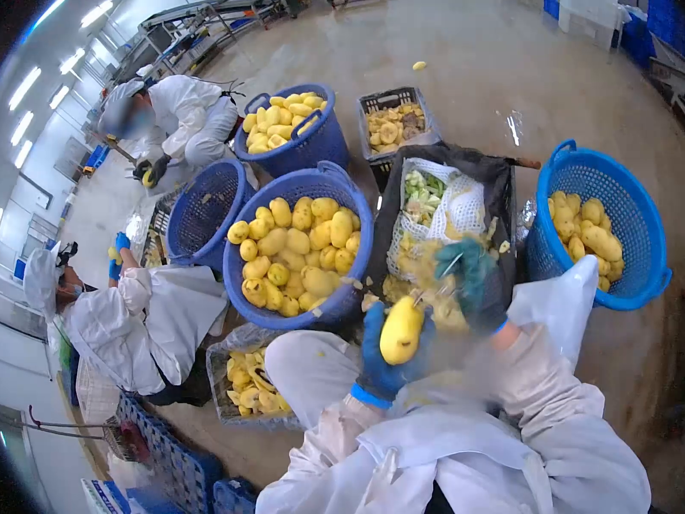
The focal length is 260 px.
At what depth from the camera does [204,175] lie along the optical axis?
3.330ft

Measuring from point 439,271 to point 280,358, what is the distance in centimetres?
33.0

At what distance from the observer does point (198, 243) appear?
1106mm

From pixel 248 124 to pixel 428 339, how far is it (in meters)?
1.070

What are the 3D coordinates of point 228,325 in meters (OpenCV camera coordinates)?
(-0.544, 0.317, 1.131)

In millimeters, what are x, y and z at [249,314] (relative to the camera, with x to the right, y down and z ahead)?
(-248, 150, 657)

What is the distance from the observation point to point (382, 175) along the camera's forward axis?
3.044ft

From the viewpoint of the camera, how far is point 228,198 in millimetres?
1175

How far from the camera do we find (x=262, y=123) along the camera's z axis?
932mm

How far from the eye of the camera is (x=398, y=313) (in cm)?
37.1

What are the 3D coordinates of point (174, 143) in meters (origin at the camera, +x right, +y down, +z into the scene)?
(-0.724, -0.477, 0.878)

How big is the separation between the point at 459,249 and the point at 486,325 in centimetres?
11.2

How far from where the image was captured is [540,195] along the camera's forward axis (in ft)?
1.604

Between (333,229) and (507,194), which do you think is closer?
(507,194)

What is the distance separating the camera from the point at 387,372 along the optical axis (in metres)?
0.351

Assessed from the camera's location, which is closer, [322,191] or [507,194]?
[507,194]

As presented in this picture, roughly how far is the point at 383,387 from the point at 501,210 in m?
0.522

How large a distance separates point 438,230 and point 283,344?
47.6 cm

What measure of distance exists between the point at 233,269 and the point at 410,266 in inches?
20.18

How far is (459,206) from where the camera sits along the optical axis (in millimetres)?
642
